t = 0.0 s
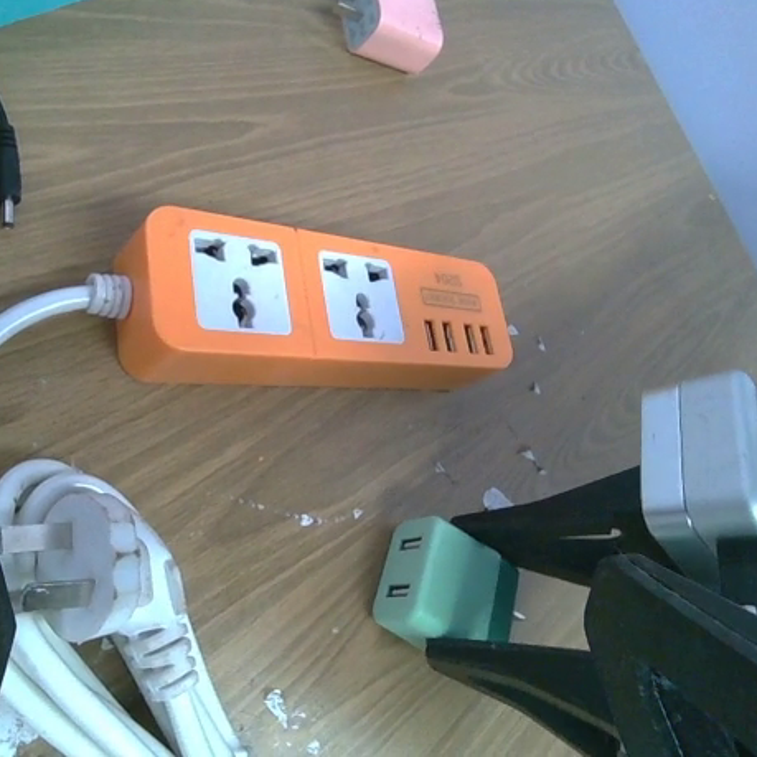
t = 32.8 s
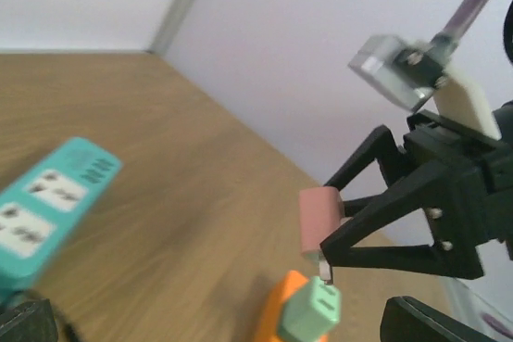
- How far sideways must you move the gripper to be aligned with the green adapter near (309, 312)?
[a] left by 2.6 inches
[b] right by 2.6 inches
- [b]
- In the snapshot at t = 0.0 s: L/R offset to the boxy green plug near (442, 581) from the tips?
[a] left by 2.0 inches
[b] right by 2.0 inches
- [b]
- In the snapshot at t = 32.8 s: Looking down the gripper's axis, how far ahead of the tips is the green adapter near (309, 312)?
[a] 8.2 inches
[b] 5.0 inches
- [b]
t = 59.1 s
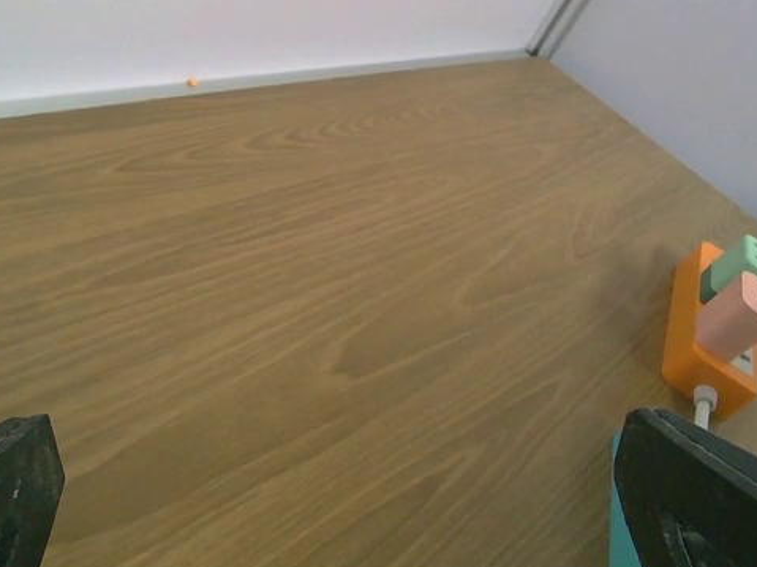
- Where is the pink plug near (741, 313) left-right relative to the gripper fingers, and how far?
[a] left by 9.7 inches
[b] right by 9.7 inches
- [b]
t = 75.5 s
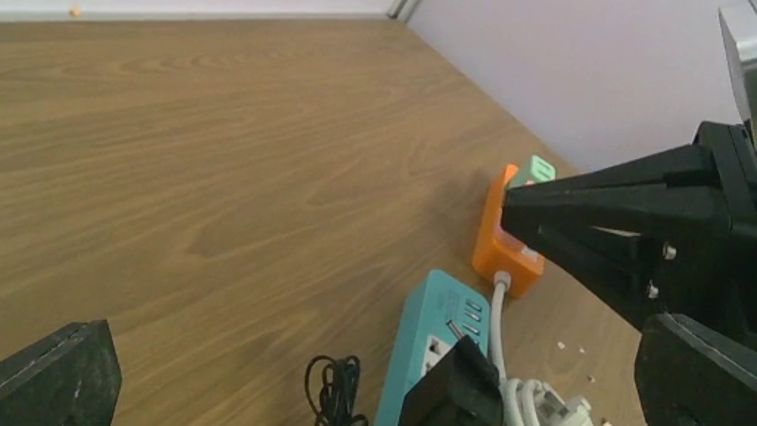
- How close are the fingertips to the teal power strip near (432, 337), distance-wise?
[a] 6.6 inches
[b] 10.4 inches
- [b]
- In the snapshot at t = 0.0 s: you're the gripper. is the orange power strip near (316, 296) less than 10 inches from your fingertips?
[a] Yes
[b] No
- [a]
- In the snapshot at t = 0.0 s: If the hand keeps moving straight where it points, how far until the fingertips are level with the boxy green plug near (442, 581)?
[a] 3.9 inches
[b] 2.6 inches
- [a]
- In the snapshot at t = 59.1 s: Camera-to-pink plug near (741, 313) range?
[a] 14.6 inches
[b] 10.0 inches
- [a]
